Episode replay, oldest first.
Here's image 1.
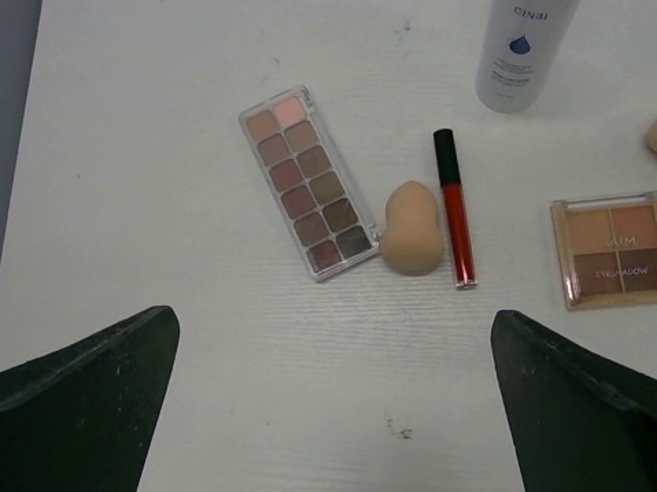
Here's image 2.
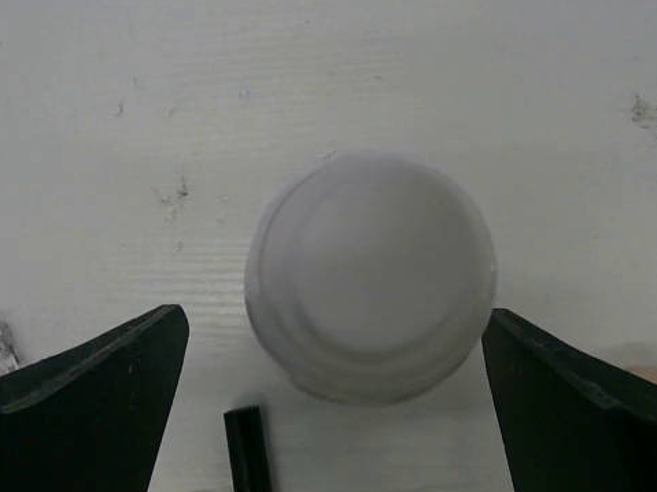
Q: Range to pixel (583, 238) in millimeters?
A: It's roughly 206 mm from the lens.
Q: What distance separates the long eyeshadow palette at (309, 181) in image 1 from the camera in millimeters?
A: Looks like 358 mm.
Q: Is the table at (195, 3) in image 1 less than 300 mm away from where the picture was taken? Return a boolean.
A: False
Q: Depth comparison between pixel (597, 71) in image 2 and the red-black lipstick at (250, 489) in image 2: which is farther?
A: Pixel (597, 71) in image 2 is more distant.
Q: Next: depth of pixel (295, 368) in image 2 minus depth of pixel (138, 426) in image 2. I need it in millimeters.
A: Looks like 85 mm.
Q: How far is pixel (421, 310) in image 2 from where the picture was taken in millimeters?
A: I'd say 196 mm.
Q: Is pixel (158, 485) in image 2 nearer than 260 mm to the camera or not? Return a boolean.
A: True
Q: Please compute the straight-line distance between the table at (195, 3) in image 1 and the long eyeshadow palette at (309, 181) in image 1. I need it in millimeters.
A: Approximately 174 mm.
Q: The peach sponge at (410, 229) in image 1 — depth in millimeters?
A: Approximately 312 mm.
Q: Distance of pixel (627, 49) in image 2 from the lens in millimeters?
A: Estimated at 217 mm.
